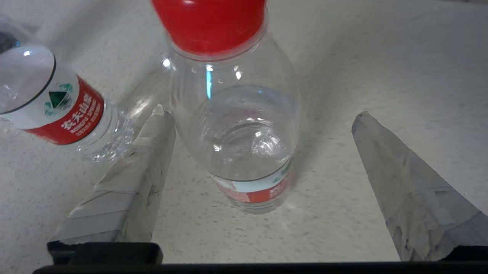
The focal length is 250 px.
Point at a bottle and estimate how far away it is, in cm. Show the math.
Pixel: (53, 107)
Endpoints: (25, 131), (72, 72)
Size in the image = √((72 - 25)² + (131 - 72)²) = 75 px
Actual size ≈ 5.7 cm
Distance from the camera = focal length · actual size / size in the image = 250 · 5.7 / 75 = 19.0 cm
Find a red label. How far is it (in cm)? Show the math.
Pixel: (66, 130)
Endpoints: (48, 140), (96, 91)
Size in the image = √((96 - 48)² + (140 - 91)²) = 69 px
Actual size ≈ 5.7 cm
Distance from the camera = focal length · actual size / size in the image = 250 · 5.7 / 69 = 20.7 cm
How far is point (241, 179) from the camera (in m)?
0.13
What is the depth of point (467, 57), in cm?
27.4
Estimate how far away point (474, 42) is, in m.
0.28
